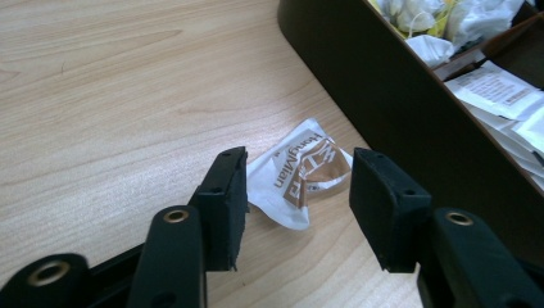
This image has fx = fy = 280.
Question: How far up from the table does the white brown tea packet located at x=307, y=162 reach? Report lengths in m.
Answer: 0.018 m

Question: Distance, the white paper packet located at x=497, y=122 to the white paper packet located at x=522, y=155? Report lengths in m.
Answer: 0.022 m

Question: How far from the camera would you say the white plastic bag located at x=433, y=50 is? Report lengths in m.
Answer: 0.137 m

